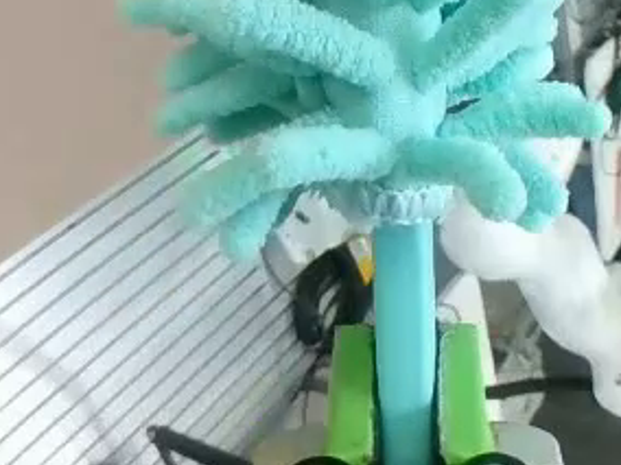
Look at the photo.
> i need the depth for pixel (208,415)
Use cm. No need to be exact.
106 cm, roughly.
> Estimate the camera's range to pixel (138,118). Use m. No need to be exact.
It's 0.73 m away.
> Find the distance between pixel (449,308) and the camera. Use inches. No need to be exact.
It's roughly 52 in from the lens.
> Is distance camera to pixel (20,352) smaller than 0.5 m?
No
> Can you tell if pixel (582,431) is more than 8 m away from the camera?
No
